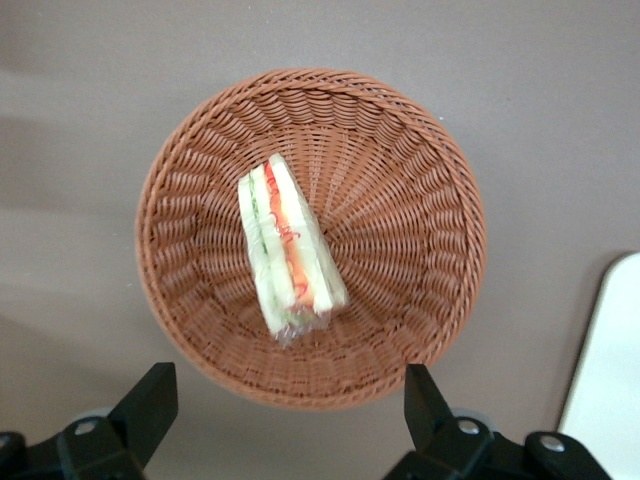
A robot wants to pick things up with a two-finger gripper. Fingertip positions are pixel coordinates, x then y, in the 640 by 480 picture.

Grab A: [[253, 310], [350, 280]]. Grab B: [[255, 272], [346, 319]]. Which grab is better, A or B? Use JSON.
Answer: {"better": "A", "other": "slips"}

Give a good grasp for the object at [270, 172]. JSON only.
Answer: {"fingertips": [[235, 290], [336, 236]]}

